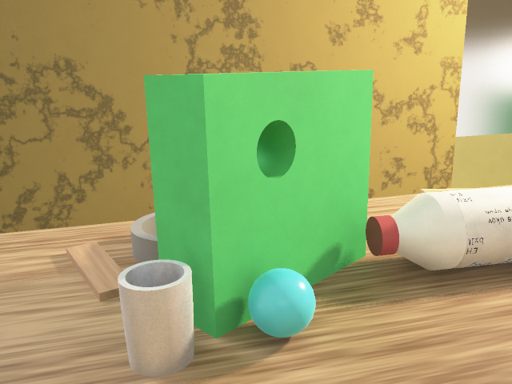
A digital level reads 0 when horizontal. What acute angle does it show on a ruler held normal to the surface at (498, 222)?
25 degrees
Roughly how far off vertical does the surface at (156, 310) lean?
1 degree
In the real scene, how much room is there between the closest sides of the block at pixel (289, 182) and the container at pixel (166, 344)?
13 mm
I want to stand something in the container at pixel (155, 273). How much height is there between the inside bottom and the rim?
45 mm
